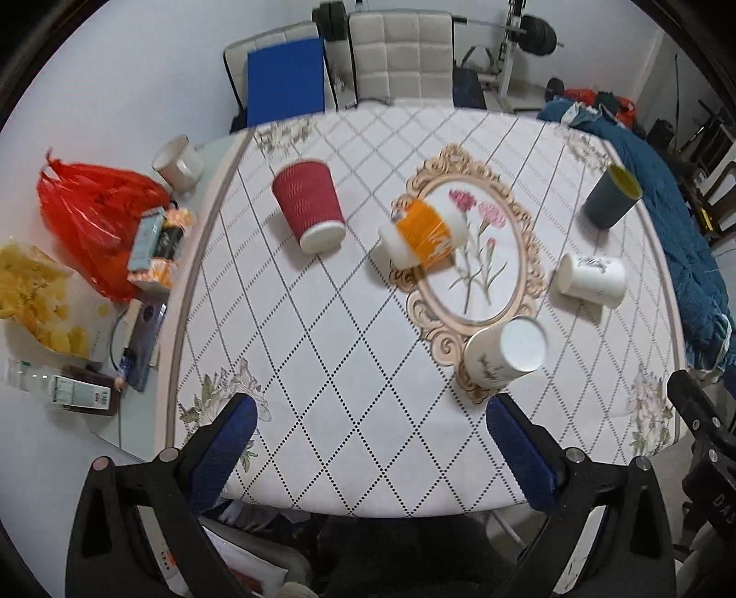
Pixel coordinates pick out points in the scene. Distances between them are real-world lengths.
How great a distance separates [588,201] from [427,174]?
0.920 feet

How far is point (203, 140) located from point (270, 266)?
774 mm

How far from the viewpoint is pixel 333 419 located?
11.91 inches

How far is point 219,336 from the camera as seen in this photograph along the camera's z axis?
0.348 metres

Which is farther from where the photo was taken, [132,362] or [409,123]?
[409,123]

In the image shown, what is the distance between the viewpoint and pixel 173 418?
31.6cm

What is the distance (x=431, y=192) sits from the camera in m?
0.386

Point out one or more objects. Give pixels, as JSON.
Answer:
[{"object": "red bag", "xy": [97, 216]}]

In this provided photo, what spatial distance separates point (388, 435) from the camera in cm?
29.2

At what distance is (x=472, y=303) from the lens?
0.329m

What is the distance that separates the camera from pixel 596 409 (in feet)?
0.876

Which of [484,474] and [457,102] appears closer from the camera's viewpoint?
[484,474]

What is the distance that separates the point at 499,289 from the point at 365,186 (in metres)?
0.245

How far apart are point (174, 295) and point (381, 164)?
0.391 m

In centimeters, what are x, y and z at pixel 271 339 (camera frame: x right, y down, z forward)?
(-12.4, 3.4, 33.9)

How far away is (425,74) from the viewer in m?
0.806

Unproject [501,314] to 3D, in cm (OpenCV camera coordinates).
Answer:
(16.2, 0.3, 32.1)

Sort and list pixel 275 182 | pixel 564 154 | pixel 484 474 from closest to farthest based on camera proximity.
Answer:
1. pixel 484 474
2. pixel 275 182
3. pixel 564 154
